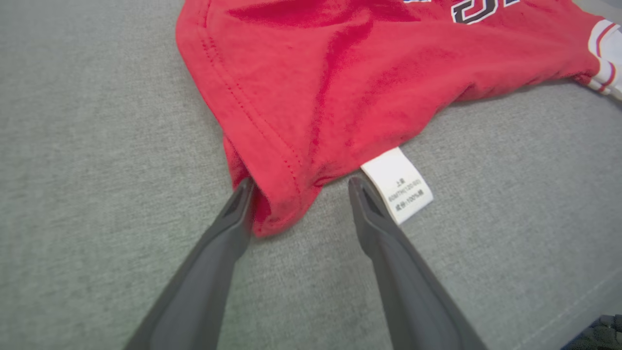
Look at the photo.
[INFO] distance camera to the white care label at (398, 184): 11.3 cm
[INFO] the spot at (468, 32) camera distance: 17.1 cm
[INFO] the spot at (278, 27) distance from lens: 15.0 cm
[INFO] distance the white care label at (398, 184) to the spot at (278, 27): 12.1 cm
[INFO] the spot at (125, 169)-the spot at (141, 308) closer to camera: the spot at (141, 308)
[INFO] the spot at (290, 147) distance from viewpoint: 10.6 cm
